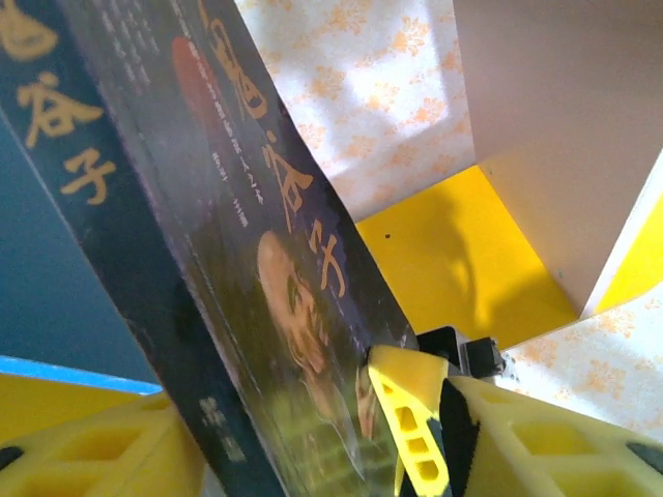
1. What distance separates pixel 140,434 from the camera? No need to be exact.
The depth is 7 cm.
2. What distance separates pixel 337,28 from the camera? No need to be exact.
The depth is 50 cm.
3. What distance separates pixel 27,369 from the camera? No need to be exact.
The depth is 16 cm.
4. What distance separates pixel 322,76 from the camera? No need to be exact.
The depth is 54 cm.
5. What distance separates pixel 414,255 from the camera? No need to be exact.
The depth is 45 cm.
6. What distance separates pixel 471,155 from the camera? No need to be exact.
The depth is 77 cm.
